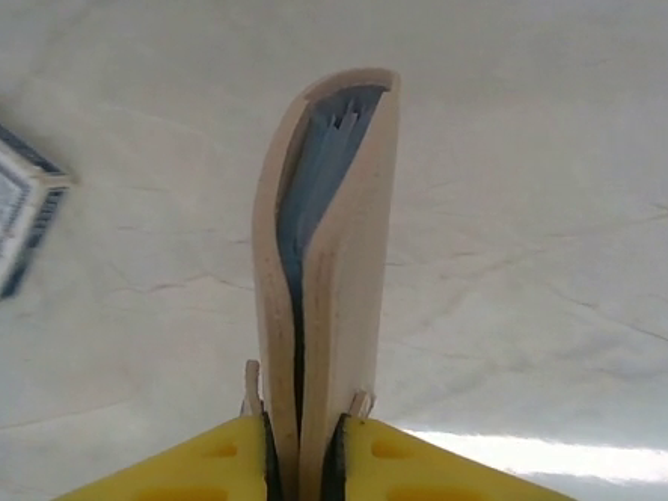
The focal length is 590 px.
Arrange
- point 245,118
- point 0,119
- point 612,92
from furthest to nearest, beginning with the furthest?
point 0,119 → point 245,118 → point 612,92

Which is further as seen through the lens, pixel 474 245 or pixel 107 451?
pixel 107 451

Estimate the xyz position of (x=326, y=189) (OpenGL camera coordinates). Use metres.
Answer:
(-0.001, 0.009, -0.087)

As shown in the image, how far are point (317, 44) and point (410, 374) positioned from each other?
0.413 feet

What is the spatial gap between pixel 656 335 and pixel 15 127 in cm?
26.1

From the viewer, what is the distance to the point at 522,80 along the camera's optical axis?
0.650 feet

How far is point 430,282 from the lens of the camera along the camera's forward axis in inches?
8.50

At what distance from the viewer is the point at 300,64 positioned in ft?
0.702

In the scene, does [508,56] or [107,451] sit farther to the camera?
[107,451]

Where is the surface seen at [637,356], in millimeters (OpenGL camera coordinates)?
(101, -35, -204)

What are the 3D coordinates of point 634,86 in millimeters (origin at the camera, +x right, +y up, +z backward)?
(96, 52, -191)

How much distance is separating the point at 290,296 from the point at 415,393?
0.159 m

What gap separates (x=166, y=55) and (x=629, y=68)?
16.4 centimetres

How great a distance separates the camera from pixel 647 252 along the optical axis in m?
0.198

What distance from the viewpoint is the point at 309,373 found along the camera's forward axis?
7.9cm

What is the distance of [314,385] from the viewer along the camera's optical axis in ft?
0.262

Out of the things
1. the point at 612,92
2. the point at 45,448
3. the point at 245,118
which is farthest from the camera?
the point at 45,448

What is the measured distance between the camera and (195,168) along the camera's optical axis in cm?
23.0

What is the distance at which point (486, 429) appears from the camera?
0.220 metres

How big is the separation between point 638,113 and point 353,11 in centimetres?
10.0

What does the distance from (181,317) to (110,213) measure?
0.173 ft

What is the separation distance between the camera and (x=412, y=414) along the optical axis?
0.739ft
